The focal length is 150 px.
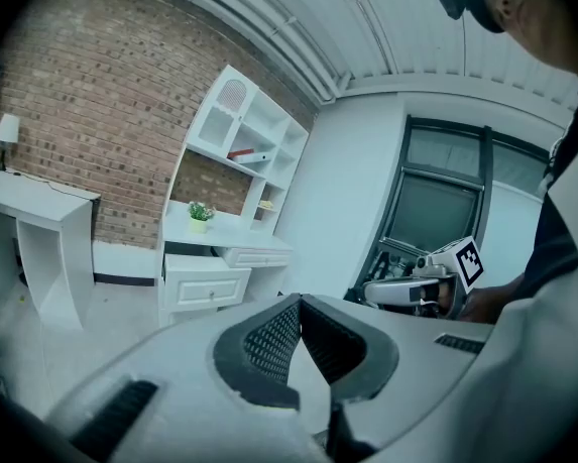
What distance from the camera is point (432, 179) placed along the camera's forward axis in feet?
3.634

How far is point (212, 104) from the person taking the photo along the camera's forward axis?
0.772m

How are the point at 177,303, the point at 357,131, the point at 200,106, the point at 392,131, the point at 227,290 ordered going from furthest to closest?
the point at 357,131 → the point at 392,131 → the point at 200,106 → the point at 227,290 → the point at 177,303

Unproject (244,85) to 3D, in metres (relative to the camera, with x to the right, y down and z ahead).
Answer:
(-0.351, -1.078, 0.831)

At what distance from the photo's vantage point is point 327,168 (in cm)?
157.0

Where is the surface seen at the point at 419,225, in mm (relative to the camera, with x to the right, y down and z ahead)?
(1256, -38, 1191)

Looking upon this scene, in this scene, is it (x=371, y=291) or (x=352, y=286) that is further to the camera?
(x=352, y=286)

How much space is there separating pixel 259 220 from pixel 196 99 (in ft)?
4.333

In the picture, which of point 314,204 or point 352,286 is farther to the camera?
point 314,204

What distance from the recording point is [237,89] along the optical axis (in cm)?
81.9

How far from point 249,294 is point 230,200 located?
1078 mm

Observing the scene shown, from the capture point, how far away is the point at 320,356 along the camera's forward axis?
80 mm

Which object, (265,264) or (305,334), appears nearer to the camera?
(305,334)

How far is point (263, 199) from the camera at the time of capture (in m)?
1.627

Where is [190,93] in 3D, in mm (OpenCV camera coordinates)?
(-824, -1092, 833)

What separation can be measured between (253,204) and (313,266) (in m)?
0.856

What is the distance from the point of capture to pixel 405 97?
3.293 feet

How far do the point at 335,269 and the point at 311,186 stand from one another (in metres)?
0.950

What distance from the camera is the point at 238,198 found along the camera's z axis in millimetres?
1519

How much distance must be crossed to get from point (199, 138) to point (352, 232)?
142.5 cm

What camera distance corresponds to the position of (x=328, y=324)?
0.242 ft

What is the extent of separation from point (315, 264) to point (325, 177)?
37.43 inches

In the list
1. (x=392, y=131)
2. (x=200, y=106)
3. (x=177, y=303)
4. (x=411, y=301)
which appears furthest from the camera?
(x=392, y=131)
